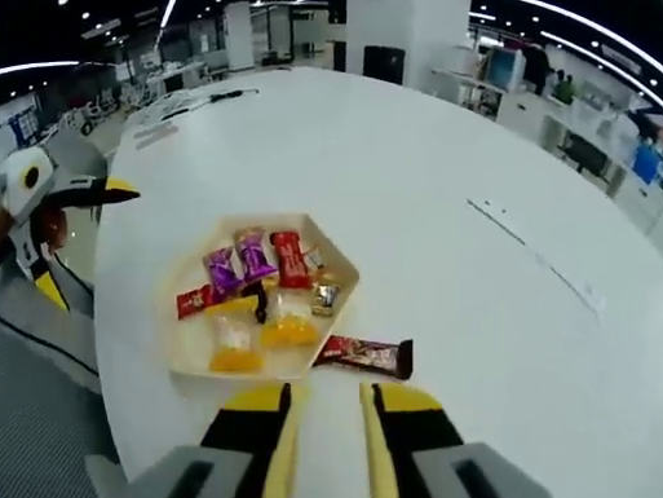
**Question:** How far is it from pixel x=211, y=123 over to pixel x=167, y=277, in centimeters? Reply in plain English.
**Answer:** The 3D distance between pixel x=211, y=123 and pixel x=167, y=277 comes to 63 cm.

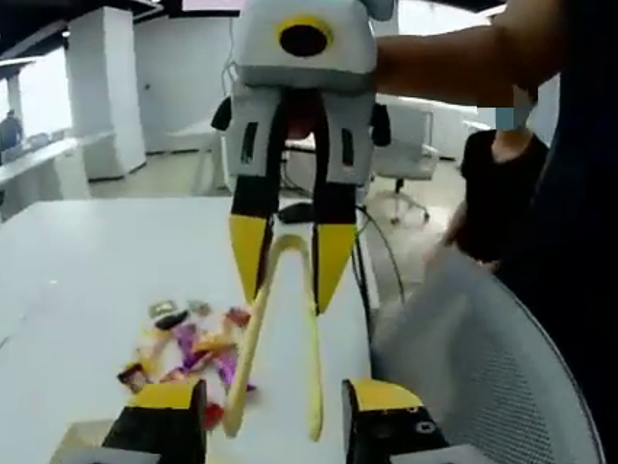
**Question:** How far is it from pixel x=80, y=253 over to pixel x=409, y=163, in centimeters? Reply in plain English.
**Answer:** The 3D distance between pixel x=80, y=253 and pixel x=409, y=163 comes to 241 cm.

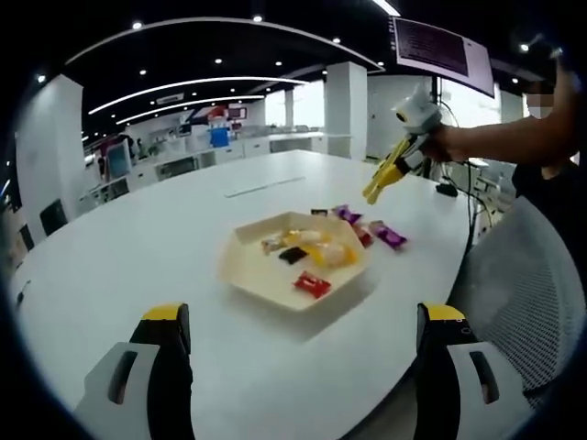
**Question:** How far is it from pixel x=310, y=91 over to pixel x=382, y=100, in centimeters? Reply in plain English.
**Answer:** The 3D distance between pixel x=310, y=91 and pixel x=382, y=100 comes to 220 cm.

